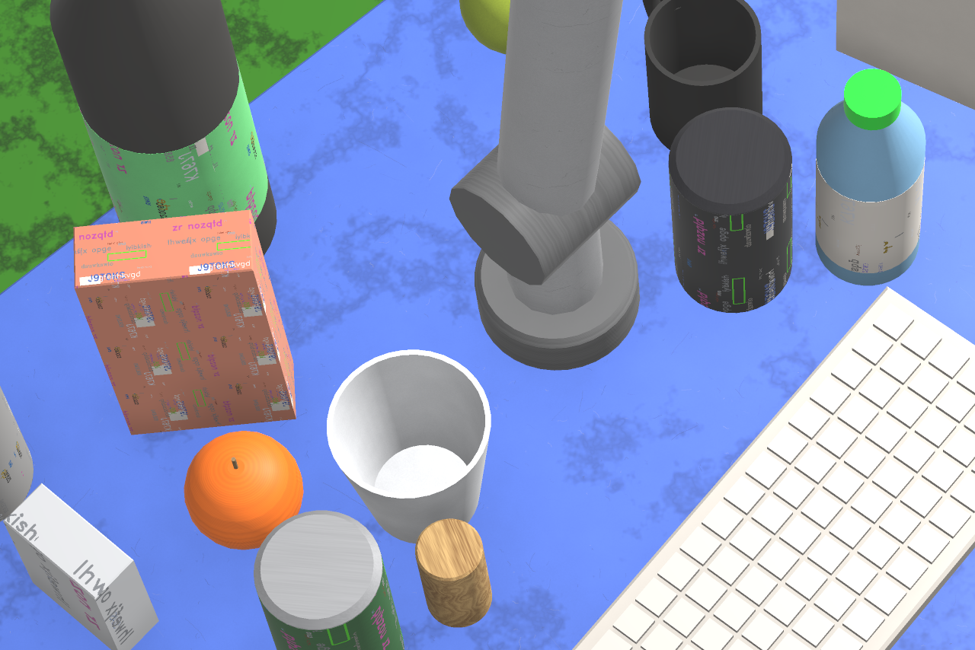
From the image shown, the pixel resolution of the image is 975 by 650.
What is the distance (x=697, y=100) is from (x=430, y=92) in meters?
0.178

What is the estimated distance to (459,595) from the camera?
1867 millimetres

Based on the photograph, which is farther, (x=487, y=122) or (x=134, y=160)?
(x=487, y=122)

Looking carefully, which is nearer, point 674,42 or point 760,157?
point 760,157

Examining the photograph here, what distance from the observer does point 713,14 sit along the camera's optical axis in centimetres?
200.3

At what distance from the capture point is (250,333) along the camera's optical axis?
1877 millimetres

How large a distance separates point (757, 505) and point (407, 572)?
0.635 ft

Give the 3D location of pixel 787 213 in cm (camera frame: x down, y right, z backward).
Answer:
(-6.0, 16.3, -191.5)

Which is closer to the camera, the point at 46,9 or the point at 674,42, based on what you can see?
the point at 674,42

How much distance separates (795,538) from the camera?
74.70 inches

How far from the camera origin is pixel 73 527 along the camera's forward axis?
1859 millimetres

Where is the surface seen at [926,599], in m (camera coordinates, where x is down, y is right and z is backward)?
(0.146, 0.233, -1.881)

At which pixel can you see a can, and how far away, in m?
(731,208), 1.875 m

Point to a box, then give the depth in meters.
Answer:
(186,321), 1.860 meters

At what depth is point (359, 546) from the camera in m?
1.800

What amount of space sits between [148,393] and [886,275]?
415 mm

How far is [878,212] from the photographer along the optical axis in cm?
190.8

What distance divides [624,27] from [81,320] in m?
0.360

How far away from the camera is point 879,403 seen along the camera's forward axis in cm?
193.0
